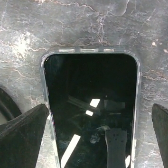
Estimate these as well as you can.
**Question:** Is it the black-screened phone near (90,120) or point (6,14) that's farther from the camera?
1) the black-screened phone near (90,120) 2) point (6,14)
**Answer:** 1

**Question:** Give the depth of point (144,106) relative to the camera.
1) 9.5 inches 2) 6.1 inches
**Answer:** 2

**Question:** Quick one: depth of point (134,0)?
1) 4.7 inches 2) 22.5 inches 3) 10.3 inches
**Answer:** 1

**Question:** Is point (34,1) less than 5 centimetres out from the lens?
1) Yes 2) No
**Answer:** 2

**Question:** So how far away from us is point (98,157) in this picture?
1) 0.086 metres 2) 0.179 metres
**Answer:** 2

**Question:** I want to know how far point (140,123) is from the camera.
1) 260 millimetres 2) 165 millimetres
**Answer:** 2

